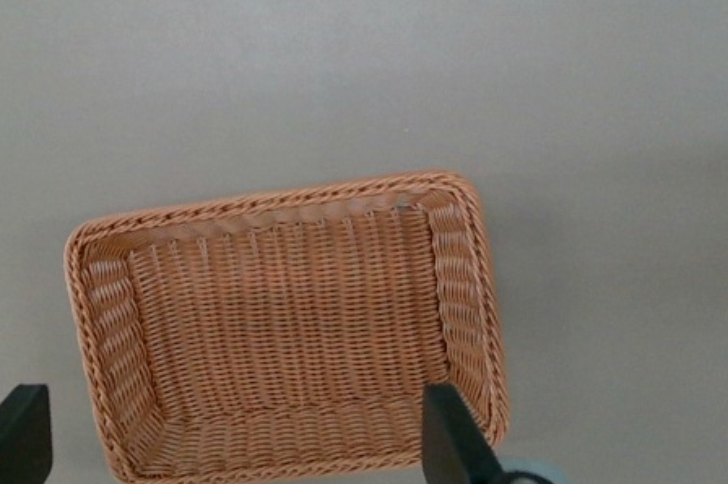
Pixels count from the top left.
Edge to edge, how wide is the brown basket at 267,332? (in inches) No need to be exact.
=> 9
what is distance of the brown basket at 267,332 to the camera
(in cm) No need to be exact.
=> 57
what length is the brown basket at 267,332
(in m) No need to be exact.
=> 0.34
